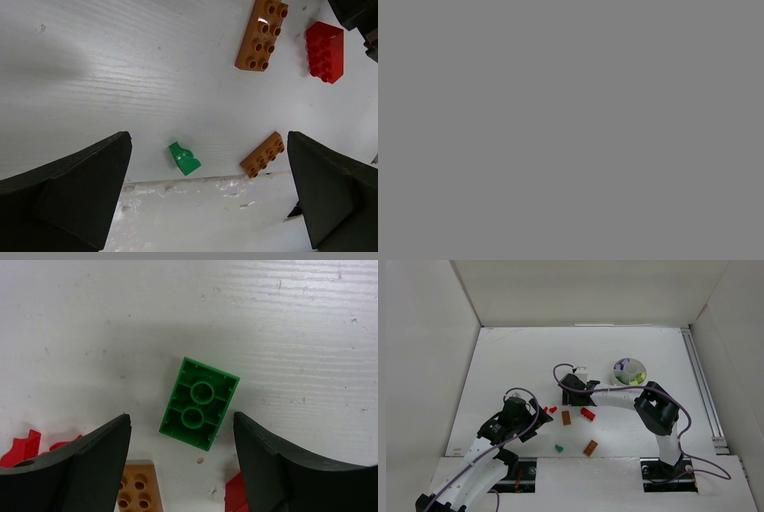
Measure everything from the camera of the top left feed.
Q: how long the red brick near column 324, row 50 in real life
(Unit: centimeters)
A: Roughly 6.7 centimeters
